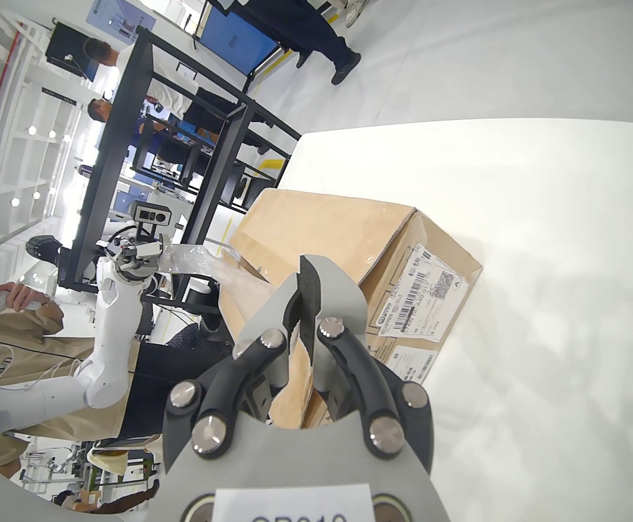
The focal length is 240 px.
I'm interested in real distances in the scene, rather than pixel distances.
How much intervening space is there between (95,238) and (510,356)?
1156 mm

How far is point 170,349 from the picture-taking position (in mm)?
875

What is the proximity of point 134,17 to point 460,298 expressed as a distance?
13.879 ft

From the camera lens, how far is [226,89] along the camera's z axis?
689mm

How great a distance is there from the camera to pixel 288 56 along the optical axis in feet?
7.65

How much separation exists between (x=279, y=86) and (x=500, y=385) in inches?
110.95

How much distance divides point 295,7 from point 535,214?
1.70m

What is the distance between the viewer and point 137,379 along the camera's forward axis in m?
0.75

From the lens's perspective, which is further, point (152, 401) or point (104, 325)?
point (152, 401)

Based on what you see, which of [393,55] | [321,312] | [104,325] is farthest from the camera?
[393,55]

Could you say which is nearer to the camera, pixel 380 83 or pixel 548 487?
pixel 548 487

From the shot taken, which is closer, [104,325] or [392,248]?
[392,248]

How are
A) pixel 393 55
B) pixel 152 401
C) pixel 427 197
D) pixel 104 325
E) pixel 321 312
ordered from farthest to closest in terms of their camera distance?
pixel 393 55 → pixel 152 401 → pixel 104 325 → pixel 427 197 → pixel 321 312

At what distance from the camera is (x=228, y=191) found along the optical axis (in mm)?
1679

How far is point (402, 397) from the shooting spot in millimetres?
68

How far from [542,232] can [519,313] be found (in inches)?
3.47

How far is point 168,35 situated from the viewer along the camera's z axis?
2610 mm

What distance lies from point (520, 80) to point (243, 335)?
3.849 ft

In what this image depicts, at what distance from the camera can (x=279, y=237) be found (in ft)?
0.96

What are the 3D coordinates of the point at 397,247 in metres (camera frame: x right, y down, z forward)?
(0.065, -0.011, 0.180)

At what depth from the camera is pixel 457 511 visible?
0.751ft

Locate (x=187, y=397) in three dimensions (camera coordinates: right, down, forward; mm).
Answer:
(-34, 38, 66)

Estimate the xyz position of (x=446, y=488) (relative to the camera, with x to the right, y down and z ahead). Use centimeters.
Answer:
(14.6, 24.1, 24.3)
